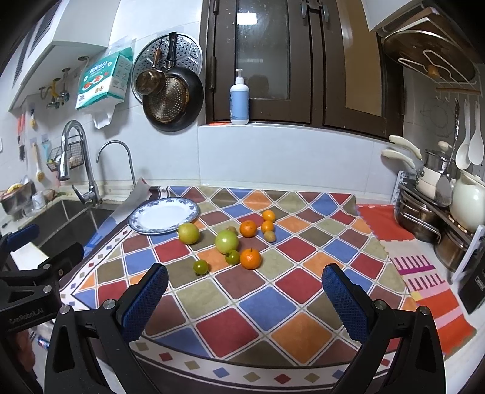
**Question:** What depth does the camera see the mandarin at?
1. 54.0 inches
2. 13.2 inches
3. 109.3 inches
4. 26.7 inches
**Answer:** 2. 13.2 inches

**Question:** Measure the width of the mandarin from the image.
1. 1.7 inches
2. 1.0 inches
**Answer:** 1. 1.7 inches

